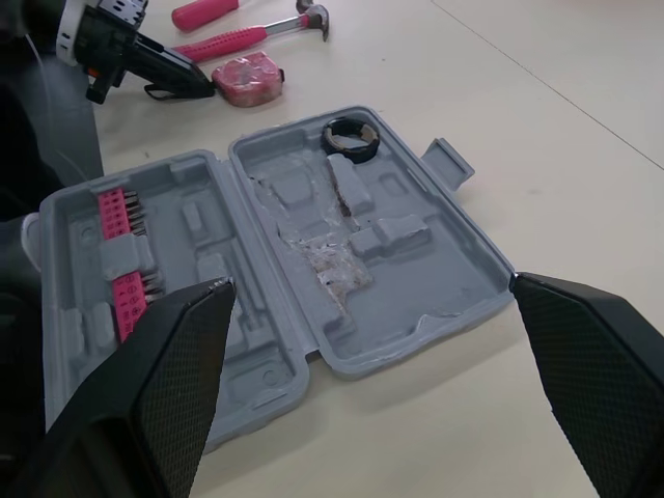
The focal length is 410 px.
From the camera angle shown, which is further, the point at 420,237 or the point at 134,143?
the point at 134,143

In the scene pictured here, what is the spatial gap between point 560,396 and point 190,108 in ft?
1.22

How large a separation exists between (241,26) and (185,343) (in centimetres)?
48.4

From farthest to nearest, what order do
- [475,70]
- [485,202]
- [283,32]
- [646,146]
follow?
[283,32] → [475,70] → [646,146] → [485,202]

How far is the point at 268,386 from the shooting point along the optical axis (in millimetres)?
202

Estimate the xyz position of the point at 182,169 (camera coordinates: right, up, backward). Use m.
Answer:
(-0.109, 0.059, -0.291)

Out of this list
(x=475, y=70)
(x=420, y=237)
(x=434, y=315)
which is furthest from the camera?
(x=475, y=70)

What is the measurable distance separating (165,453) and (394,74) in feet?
1.32

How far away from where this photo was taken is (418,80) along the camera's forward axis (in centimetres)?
39.1

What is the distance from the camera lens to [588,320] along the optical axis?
7.1 centimetres

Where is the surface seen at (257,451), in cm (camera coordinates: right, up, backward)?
(-3.6, -9.5, -19.2)

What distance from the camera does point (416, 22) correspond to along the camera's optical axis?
467 mm

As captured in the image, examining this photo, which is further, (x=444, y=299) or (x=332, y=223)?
(x=332, y=223)

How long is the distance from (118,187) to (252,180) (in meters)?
0.09

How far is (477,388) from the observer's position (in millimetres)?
208

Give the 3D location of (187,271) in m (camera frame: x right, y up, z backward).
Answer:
(-0.089, -0.012, -0.248)

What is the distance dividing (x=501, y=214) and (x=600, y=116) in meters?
0.16

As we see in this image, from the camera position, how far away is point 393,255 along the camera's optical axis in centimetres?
25.4

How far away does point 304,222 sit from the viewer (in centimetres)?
27.2

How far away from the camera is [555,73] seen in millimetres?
398

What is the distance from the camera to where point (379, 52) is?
1.390 ft

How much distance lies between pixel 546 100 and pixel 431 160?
17.1cm

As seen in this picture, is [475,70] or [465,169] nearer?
[465,169]
